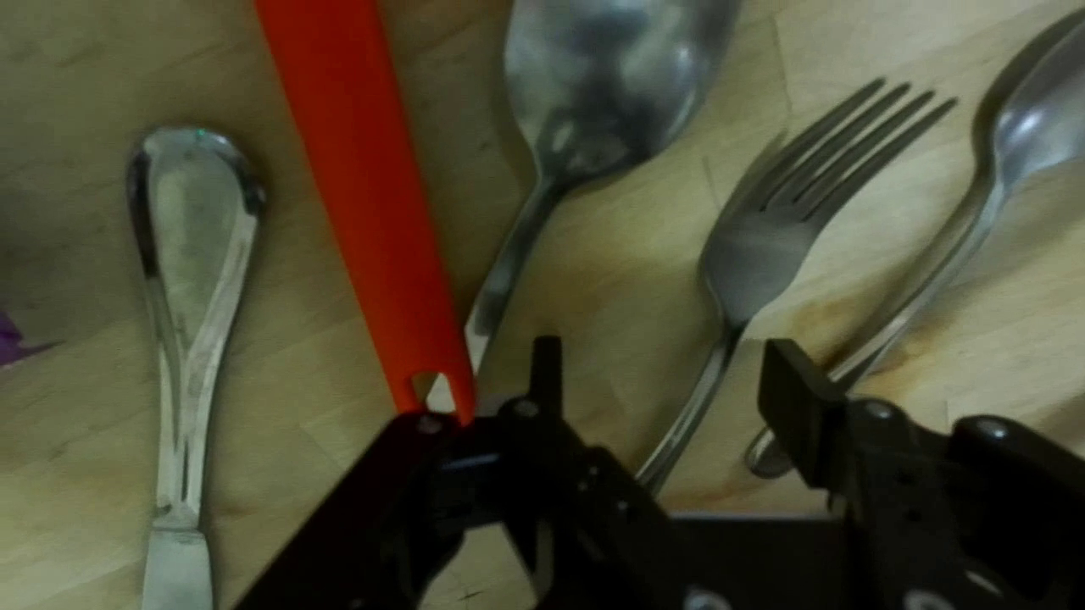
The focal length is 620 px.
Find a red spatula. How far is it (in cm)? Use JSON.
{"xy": [325, 35], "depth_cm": 10.5}
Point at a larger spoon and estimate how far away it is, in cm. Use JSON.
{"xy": [1030, 117], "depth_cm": 13.8}
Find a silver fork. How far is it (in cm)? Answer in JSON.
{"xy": [804, 179], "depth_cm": 14.6}
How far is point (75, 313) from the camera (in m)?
0.141
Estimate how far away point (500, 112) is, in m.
0.128
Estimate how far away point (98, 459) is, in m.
0.166
